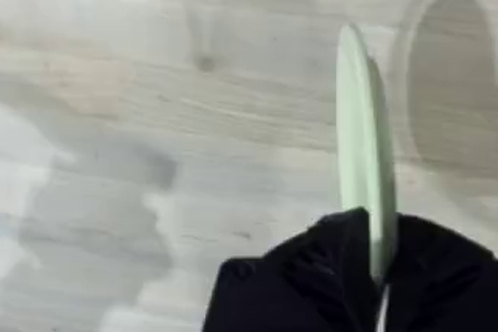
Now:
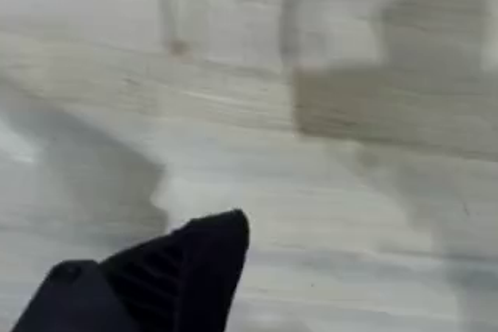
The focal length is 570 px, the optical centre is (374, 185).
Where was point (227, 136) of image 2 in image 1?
[256, 154]
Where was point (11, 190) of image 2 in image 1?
[59, 205]
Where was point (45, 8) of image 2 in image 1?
[83, 27]
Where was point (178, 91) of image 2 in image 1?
[206, 107]
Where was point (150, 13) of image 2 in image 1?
[178, 28]
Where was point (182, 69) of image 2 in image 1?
[210, 85]
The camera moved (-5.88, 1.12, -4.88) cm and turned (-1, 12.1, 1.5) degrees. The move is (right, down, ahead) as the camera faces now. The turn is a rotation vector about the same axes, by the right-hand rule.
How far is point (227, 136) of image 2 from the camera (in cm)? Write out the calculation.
Same point in image 1: (256, 154)
Lens distortion: small
Corrected for the turn = (256, 154) rotated by (1, -12.1, -1.5) degrees = (121, 146)
Parallax in x = 121 - 227 = -106 px
Pixels from centre = 121 - 374 = -253 px
Depth = (focal length * move right - pixels from centre * move ahead) / parallax = (570 * (-5.88) - (-253) * (-4.88)) / (-106) = (-3351.6 - 1234.64) / (-106) = -4586.24 / (-106) = 43.3 cm
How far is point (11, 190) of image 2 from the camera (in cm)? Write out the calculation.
Same point in image 1: (59, 205)
Lens distortion: small
Corrected for the turn = (59, 205) rotated by (1, -12.1, -1.5) degrees = (-121, 209)
Parallax in x = -121 - 11 = -132 px
Pixels from centre = -121 - 374 = -495 px
Depth = (focal length * move right - pixels from centre * move ahead) / parallax = (570 * (-5.88) - (-495) * (-4.88)) / (-132) = (-3351.6 - 2415.6) / (-132) = -5767.2 / (-132) = 43.7 cm
